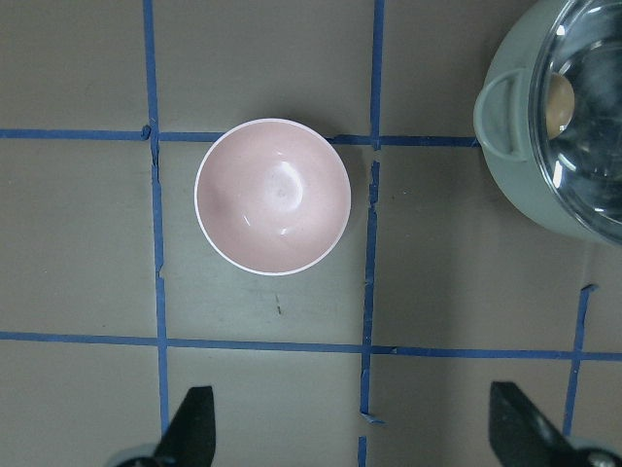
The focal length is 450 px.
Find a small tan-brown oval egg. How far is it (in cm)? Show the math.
Pixel: (560, 102)
Edges: (556, 136), (564, 77)
Apparent size = √((564 - 556)² + (136 - 77)²) = 60 px
Actual size ≈ 5.1 cm
Distance = focal length · actual size / apparent size = 450 · 5.1 / 60 = 38.2 cm
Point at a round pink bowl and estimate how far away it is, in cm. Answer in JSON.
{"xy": [273, 184], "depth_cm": 48.5}
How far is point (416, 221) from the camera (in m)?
0.492
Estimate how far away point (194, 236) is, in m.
0.505
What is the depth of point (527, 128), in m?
0.346
